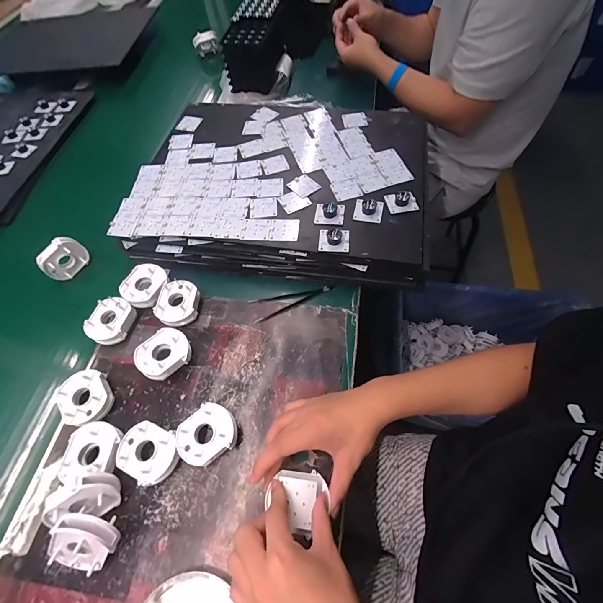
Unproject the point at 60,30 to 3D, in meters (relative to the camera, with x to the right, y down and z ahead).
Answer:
(-0.809, -0.908, 1.078)

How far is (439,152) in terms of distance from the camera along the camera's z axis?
2.697 ft

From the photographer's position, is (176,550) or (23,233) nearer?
(176,550)

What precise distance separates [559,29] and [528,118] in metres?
0.184

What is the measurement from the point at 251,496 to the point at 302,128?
0.610 metres

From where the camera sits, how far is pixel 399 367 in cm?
90.2

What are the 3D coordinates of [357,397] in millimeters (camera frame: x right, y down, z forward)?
(66, 114, 381)

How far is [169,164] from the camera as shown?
587mm

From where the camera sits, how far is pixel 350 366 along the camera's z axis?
449 millimetres

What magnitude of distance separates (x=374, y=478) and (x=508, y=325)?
2.715 feet

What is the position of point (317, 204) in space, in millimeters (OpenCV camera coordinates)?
(26, -154, 511)

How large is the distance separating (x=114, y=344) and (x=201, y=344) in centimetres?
12.9

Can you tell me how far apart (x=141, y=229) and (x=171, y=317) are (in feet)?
0.510

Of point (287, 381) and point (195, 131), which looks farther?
point (195, 131)

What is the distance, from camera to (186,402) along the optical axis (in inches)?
17.34

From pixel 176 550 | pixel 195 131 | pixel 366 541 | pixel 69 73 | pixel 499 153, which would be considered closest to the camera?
pixel 176 550

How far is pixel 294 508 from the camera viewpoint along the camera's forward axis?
33.9 cm

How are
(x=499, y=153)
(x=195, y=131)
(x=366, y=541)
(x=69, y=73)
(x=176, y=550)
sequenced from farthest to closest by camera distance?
1. (x=69, y=73)
2. (x=499, y=153)
3. (x=195, y=131)
4. (x=366, y=541)
5. (x=176, y=550)

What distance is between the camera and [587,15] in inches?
22.64

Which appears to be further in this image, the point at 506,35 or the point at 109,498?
the point at 506,35

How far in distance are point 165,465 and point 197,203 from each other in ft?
1.268

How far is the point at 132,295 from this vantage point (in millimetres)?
490

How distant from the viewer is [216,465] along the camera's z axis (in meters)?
0.401
